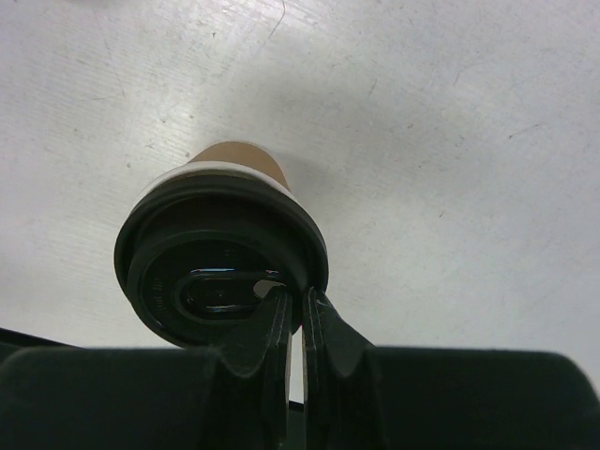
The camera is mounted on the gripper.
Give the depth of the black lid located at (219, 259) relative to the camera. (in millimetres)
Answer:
The depth is 133 millimetres.
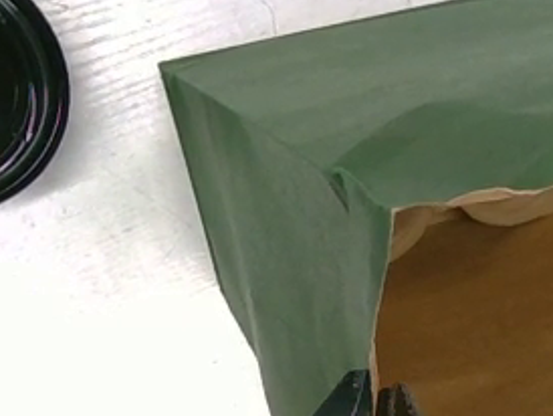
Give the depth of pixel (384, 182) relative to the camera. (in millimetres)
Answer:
The depth is 130 millimetres.
